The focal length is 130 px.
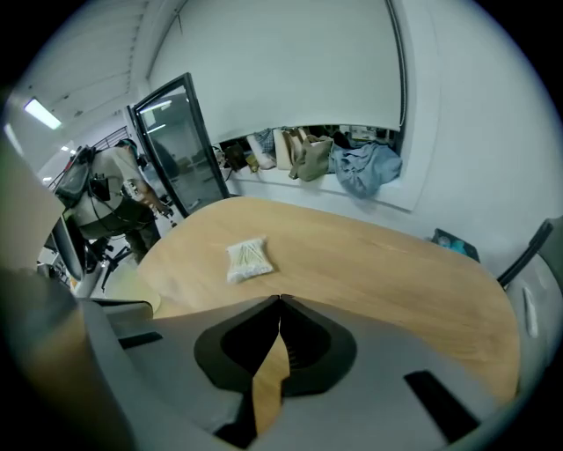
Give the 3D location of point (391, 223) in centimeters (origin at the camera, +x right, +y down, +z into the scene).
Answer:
(59.8, -2.5, 60.1)

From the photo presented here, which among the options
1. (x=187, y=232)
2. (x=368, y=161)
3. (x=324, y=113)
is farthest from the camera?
(x=324, y=113)

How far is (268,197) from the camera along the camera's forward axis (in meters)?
1.05

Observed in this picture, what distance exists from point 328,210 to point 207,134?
0.81 metres

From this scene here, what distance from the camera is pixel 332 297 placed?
17.5cm

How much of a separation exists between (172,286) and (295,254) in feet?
0.86

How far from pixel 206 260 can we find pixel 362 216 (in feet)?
2.52

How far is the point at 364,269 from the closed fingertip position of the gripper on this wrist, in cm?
17.1

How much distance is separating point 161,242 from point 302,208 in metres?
0.45

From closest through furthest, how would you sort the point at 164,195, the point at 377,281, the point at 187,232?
the point at 377,281
the point at 187,232
the point at 164,195

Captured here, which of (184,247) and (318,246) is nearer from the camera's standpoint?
(318,246)

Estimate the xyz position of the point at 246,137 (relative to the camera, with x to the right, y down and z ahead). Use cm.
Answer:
(-22.4, -58.4, 75.5)

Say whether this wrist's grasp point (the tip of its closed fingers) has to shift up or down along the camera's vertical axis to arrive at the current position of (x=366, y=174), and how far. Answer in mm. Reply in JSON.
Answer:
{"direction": "up", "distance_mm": 287}

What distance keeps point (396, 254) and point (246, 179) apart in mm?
1076

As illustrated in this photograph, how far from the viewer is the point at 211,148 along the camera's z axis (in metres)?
0.58

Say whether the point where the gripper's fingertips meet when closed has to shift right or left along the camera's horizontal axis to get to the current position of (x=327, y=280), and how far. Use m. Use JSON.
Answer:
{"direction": "right", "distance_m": 0.080}

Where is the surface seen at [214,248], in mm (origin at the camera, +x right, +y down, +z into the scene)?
(-154, 48, 286)

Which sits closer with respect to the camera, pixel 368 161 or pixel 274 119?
pixel 368 161

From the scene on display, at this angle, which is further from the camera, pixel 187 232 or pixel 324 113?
pixel 324 113

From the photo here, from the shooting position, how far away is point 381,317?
5.39 inches

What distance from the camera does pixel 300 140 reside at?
752 millimetres

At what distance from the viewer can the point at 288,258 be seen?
23.8cm

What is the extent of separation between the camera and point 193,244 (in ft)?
1.01

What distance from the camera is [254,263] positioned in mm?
214

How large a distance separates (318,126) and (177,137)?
860 millimetres

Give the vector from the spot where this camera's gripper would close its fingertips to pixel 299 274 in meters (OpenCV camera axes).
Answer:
(0.037, 0.024, 0.105)

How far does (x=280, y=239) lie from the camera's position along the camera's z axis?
10.90 inches
